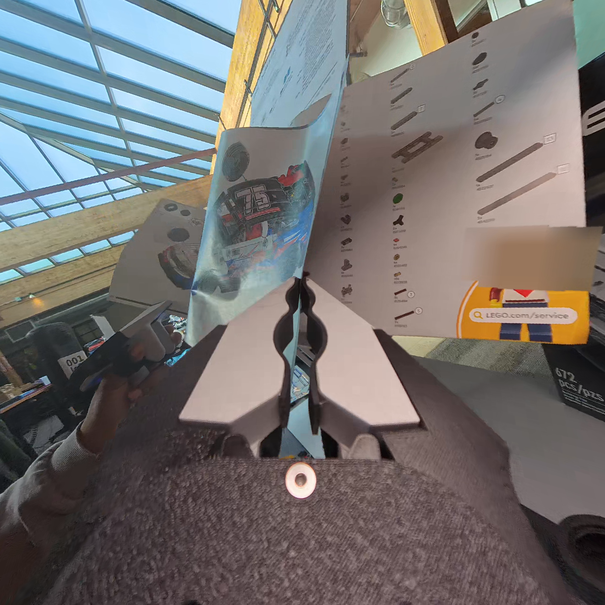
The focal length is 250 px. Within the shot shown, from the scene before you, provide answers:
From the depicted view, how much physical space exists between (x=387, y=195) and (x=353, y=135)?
0.06 metres

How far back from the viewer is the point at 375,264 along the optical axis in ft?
0.59

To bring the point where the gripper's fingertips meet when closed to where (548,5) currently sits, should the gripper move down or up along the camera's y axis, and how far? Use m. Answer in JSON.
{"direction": "up", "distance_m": 0.145}

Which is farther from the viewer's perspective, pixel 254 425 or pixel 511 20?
pixel 511 20

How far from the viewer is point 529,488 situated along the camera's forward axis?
7.73 inches

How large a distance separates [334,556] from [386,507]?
1.2cm

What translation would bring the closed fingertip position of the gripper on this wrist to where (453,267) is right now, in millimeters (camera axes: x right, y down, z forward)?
(94, -8, 5)

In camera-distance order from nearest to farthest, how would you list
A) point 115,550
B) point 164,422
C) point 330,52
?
point 115,550 → point 164,422 → point 330,52

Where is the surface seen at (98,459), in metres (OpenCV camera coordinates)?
(-0.245, 0.188, 0.304)

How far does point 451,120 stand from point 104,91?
7.01m

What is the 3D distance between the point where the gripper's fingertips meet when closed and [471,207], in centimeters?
11.0

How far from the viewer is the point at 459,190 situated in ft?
0.51

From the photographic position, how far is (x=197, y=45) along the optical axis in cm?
386.8

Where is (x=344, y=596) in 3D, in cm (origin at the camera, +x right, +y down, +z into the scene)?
(0.6, 4.3, 3.7)

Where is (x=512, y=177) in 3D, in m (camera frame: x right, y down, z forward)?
(0.118, -0.070, 0.142)

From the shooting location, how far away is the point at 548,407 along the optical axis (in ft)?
0.82

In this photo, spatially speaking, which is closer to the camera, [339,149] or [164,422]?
[164,422]

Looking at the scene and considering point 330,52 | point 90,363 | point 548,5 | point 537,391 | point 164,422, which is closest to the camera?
point 164,422

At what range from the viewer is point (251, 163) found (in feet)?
0.55

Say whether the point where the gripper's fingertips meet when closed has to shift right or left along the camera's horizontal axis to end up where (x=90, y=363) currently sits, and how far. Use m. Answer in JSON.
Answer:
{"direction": "left", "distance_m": 0.253}

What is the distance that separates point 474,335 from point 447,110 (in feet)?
0.47

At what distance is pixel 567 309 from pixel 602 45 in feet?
0.42

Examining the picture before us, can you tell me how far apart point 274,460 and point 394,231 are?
0.532ft

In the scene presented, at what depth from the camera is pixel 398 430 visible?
2.47 inches

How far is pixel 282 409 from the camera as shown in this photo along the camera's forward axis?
0.243 ft

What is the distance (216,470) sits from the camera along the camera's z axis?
0.05m

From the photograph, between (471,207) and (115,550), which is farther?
(471,207)
